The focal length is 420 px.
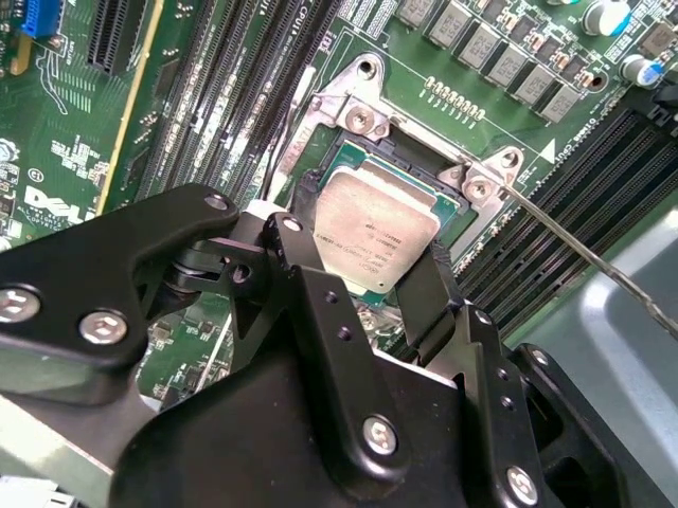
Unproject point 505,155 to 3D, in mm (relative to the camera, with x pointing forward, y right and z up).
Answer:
(138, 56, 32)

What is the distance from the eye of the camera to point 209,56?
12.2 cm

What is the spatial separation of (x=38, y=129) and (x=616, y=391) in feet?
0.697

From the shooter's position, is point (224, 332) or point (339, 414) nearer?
point (339, 414)

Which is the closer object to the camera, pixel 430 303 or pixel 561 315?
pixel 430 303

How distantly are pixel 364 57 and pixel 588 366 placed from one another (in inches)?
5.28

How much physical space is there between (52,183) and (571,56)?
0.574 ft

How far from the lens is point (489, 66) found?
0.394ft

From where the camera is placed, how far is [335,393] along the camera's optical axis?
0.067 m

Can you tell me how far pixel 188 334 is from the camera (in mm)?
189

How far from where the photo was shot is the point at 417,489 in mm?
66

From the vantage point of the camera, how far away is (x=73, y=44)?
12.3 centimetres

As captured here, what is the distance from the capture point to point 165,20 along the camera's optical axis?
0.308 ft

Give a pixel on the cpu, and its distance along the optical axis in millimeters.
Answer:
[376,238], 148 millimeters

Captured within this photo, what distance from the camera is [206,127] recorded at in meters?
0.134

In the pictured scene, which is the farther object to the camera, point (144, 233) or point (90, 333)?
point (144, 233)

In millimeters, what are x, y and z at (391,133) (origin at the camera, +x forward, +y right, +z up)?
(134, 17, 37)

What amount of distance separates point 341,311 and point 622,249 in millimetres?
131
